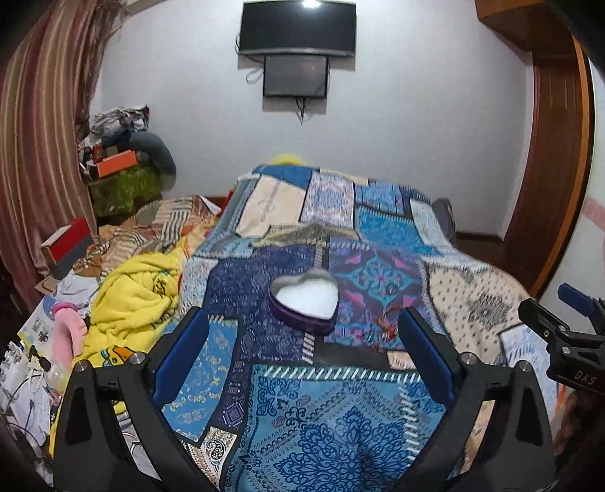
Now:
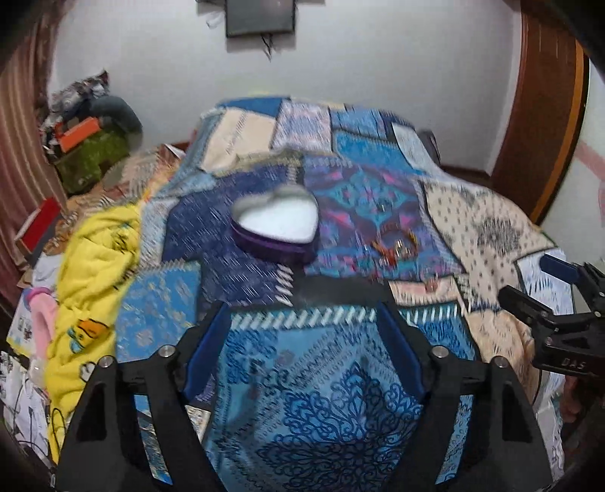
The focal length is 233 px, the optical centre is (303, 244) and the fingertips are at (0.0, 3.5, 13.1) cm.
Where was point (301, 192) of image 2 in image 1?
[325, 275]
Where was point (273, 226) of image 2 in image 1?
[303, 303]
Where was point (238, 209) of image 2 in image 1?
[276, 286]
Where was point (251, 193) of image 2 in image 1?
[285, 269]
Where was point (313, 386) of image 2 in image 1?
[323, 420]
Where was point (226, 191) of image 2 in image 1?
[263, 263]
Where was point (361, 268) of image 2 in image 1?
[367, 340]
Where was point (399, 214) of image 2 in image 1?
[404, 296]
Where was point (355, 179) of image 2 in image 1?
[370, 264]
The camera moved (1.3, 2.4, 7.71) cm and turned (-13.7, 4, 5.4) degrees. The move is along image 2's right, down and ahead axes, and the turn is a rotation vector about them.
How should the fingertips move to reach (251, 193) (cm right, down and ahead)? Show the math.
Same point in image 1: (285, 269)
Lens distortion: too large to triangulate
Depth by eye: about 30.9 cm
Right of the camera: about -7.2 cm
Down from the camera: about -7.0 cm
Offset = (right, down, depth) - fingertips = (-7.2, -7.0, 30.9) - (0.0, 3.5, 13.1) = (-7.2, -10.5, 17.8) cm
Between the fingers? no
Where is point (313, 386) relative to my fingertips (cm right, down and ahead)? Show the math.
Same point in image 1: (323, 420)
Lens distortion: too large to triangulate
Depth by eye: about 14.6 cm
Right of the camera: about 0.7 cm
Down from the camera: about 10.3 cm
Offset = (right, down, depth) - fingertips = (0.7, 10.3, 14.6) - (0.0, 3.5, 13.1) = (0.7, 6.8, 1.5) cm
Between the fingers? no
